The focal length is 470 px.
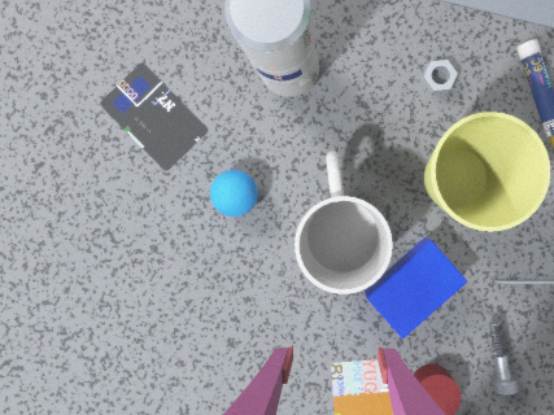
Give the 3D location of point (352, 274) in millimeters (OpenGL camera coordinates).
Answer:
(65, -57, -389)

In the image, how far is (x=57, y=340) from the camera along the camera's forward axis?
450 mm

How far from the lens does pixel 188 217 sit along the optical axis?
43.2 cm

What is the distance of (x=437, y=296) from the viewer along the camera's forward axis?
36.9cm

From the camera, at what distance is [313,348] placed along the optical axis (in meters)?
0.419

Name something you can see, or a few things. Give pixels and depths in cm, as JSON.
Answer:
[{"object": "card", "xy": [362, 410], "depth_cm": 41.2}, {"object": "bolt", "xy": [501, 361], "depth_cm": 37.9}, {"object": "can", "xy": [275, 29], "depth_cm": 28.4}, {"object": "ball", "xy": [234, 193], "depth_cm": 38.6}, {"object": "cup", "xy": [488, 171], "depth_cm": 38.6}, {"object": "block", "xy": [414, 287], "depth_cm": 37.1}]

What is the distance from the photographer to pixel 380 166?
408 mm

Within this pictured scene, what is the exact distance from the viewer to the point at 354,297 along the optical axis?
16.25 inches

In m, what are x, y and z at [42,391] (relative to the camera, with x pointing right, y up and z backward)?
(-0.205, -0.163, -0.452)

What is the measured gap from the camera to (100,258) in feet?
1.455

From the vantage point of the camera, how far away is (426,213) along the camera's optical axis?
40.3 cm
